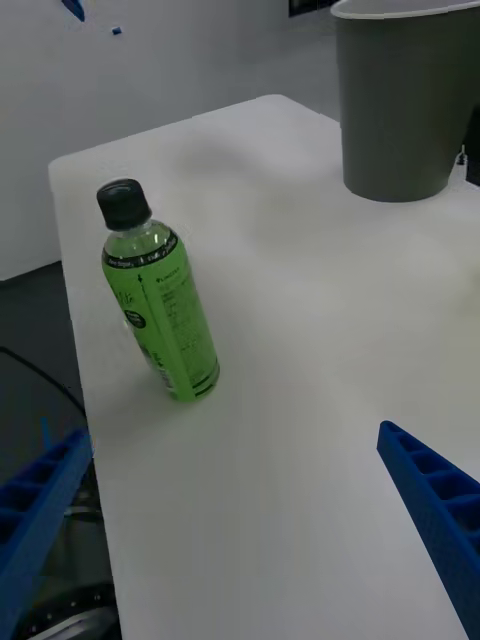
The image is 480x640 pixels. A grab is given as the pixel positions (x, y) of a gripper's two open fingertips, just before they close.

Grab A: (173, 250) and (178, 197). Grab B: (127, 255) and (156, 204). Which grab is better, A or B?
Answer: B

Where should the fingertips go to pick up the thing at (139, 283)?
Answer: [[77, 241], [184, 228]]

